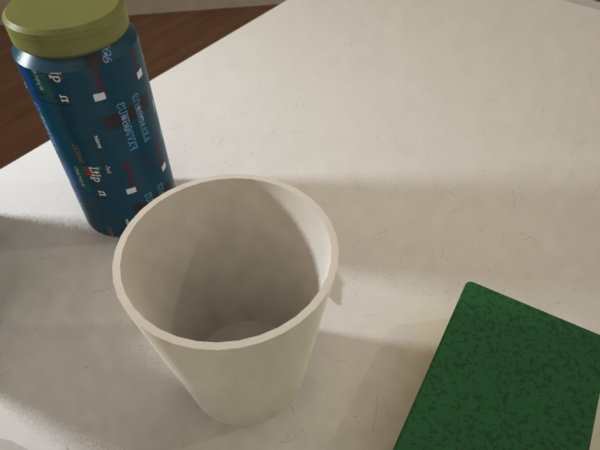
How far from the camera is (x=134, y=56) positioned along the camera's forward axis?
27.3cm

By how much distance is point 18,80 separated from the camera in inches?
82.84

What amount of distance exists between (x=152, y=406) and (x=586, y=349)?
22.5 cm

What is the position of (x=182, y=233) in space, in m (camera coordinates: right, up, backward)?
(-0.056, -0.004, -0.245)

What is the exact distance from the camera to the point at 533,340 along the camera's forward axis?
0.26m

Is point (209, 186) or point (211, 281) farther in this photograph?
point (211, 281)

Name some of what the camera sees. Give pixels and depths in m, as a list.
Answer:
- jar [93, 103]: 0.267 m

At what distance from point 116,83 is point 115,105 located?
0.01m

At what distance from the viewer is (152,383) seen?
0.920ft

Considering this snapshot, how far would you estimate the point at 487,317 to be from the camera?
26.5 cm

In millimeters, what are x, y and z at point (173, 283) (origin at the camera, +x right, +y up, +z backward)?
(-63, -29, -252)

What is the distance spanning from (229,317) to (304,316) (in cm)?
12.1

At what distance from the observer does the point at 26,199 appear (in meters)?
0.38

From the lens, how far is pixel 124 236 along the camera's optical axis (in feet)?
0.70

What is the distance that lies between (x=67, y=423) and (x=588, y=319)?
302 millimetres

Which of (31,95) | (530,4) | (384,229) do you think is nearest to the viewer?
(31,95)

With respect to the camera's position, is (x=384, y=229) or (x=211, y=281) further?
(x=384, y=229)

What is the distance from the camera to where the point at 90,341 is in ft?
0.98
